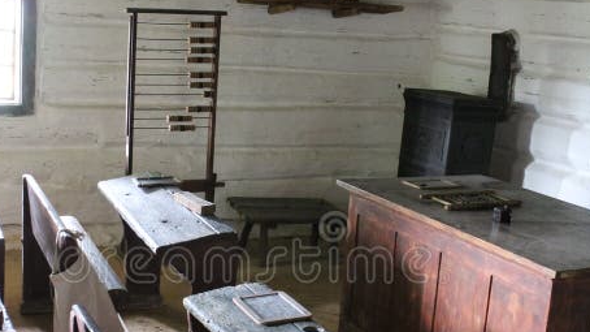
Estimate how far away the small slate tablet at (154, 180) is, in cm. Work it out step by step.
Edge pixels: (135, 182), (177, 179)
Physical size: about 27.0 cm
Apparent size = sqrt((177 - 135)^2 + (182 - 179)^2) = 42 px
Focal length: about 950 px
Depth = focal length * physical size / apparent size = 950 * 27.0 / 42 = 610.7 cm
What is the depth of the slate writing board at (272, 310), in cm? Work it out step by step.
Edge pixels: (233, 300), (311, 317)
Physical size: about 35.2 cm
Apparent size = sqrt((311 - 233)^2 + (317 - 300)^2) = 80 px
Depth = focal length * physical size / apparent size = 950 * 35.2 / 80 = 418.0 cm
